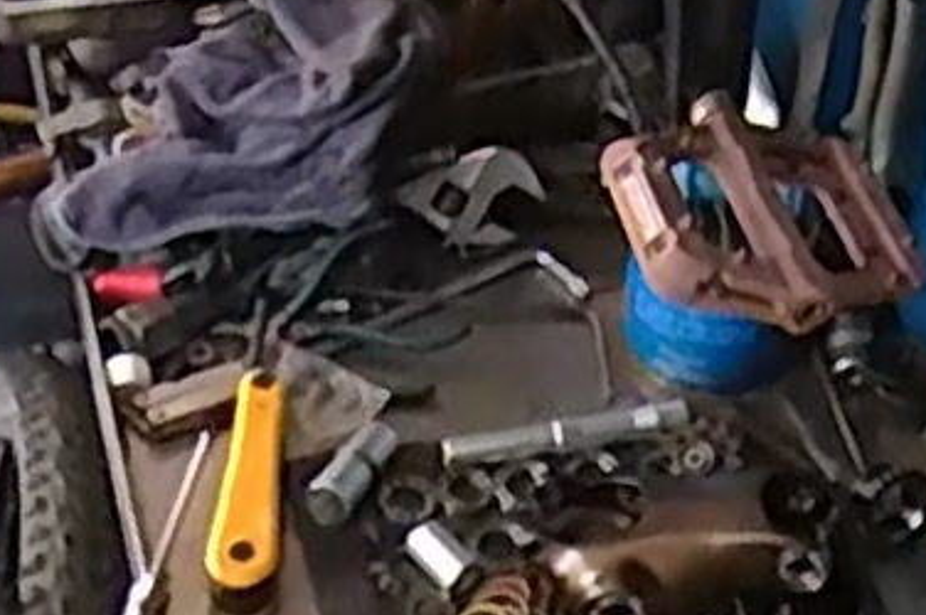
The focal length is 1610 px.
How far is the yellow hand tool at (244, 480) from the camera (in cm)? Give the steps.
Opposite edges: (272, 374), (236, 593)
True span across the view ~ 10.7 cm
Span in pixels = sqrt((272 - 236)**2 + (593 - 374)**2) = 222 px
Distance = focal length * true span / span in pixels = 1610 * 10.7 / 222 = 77.6 cm
